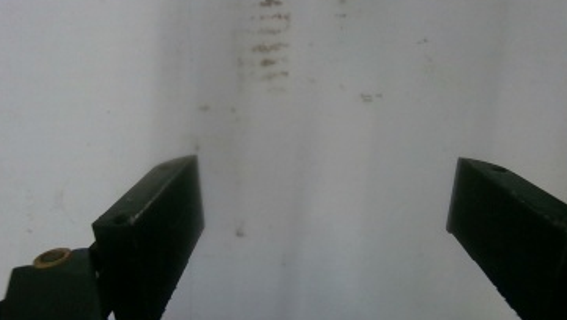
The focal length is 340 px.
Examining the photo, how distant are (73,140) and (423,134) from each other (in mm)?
279

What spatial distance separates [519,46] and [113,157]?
32.5 cm

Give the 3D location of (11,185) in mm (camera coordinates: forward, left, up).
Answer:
(289, 227, -22)

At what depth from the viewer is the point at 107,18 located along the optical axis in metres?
0.274

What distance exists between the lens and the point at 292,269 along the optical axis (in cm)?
27.0

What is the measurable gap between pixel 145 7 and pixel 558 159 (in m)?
0.338

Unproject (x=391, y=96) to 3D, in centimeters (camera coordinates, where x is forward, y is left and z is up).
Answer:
(25.7, -8.2, 4.8)

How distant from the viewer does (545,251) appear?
68 mm

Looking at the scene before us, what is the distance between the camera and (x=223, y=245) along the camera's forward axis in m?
0.274

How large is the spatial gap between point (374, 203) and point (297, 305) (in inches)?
4.03

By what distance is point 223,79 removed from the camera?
0.879 ft

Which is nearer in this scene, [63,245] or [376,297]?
[376,297]

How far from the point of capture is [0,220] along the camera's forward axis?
0.956ft

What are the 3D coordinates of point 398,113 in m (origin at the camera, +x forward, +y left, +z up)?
(0.257, -0.087, 0.035)

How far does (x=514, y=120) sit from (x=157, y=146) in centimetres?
27.6

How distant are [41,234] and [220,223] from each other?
15.4 cm

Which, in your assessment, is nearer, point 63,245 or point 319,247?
point 319,247

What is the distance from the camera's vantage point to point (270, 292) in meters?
0.273

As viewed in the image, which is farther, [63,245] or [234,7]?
[63,245]

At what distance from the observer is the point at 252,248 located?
10.72 inches

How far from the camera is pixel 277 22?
0.860 feet
